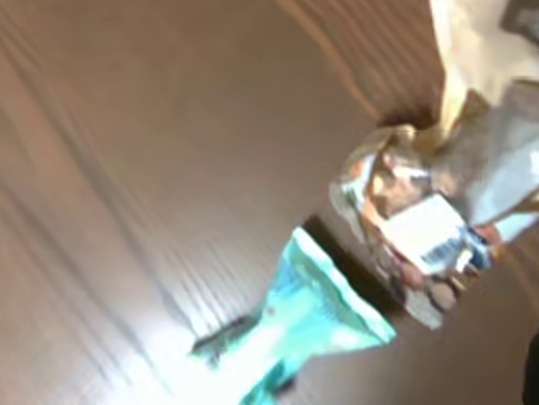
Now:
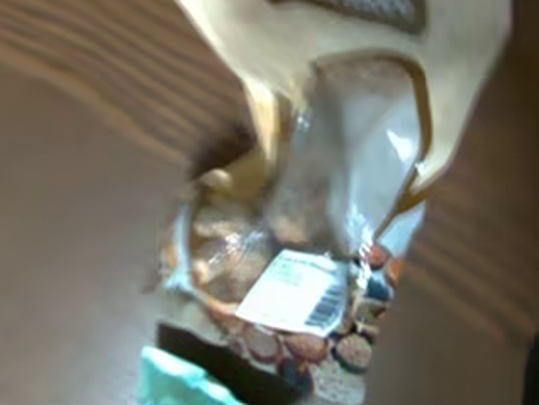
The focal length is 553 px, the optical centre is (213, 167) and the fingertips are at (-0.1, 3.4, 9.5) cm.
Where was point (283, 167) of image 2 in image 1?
[457, 140]
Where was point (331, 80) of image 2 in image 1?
[516, 97]
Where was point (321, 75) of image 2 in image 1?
[512, 91]
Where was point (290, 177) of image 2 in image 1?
[463, 146]
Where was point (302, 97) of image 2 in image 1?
[498, 98]
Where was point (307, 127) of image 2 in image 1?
[488, 120]
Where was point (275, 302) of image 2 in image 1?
[413, 228]
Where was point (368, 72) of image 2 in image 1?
out of view
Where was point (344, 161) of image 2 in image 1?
[497, 158]
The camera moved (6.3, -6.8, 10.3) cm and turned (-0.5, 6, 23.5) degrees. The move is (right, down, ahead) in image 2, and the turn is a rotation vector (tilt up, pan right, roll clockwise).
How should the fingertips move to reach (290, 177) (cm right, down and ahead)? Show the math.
Match in image 1: (463, 146)
Lens distortion: small
Without the rotation = (463, 146) rotated by (0.5, -6, -23.5) degrees = (369, 59)
Shift in y = 59 - 177 = -118 px
Pixels from centre = 59 - 167 = -108 px
Depth = (focal length × move down - pixels from centre × move ahead) / shift = (553 × (-6.8) - (-108) × 10.3) / (-118) = (-3760.4 - (-1112.4)) / (-118) = -2648 / (-118) = 22.4 cm
Right of the camera = (x - centre x) × depth / focal length = (290 - 213) × 22.4 / 553 = 3.1 cm
Down from the camera = (y - centre y) × depth / focal length = (177 - 167) × 22.4 / 553 = 0.4 cm
Offset = (right, down, depth) - fingertips = (3.1, 0.4, 22.4) - (-0.1, 3.4, 9.5) = (3.2, -3.0, 12.9) cm
Is that point where the fingertips would close? no
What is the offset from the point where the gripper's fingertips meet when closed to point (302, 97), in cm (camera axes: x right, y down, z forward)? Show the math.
Match in image 1: (498, 98)
Lens distortion: small
Without the rotation = (498, 98) rotated by (0.5, -6, -23.5) degrees = (381, 4)
Shift in y = 4 - 97 = -93 px
Pixels from centre = 4 - 167 = -163 px
Depth = (focal length × move down - pixels from centre × move ahead) / shift = (553 × (-6.8) - (-163) × 10.3) / (-93) = (-3760.4 - (-1678.9)) / (-93) = -2081.5 / (-93) = 22.4 cm
Right of the camera = (x - centre x) × depth / focal length = (302 - 213) × 22.4 / 553 = 3.6 cm
Down from the camera = (y - centre y) × depth / focal length = (97 - 167) × 22.4 / 553 = -2.8 cm
Offset = (right, down, depth) - fingertips = (3.6, -2.8, 22.4) - (-0.1, 3.4, 9.5) = (3.7, -6.2, 12.9) cm
Is that point where the fingertips would close? no
